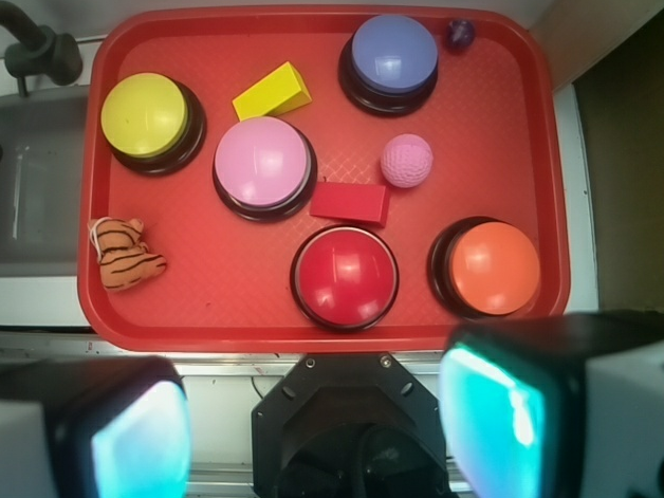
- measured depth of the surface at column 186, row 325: 28.3 cm
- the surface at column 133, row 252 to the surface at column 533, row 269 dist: 31.0 cm
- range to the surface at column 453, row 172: 30.5 cm
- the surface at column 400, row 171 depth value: 27.2 cm
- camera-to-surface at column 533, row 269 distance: 26.9 cm
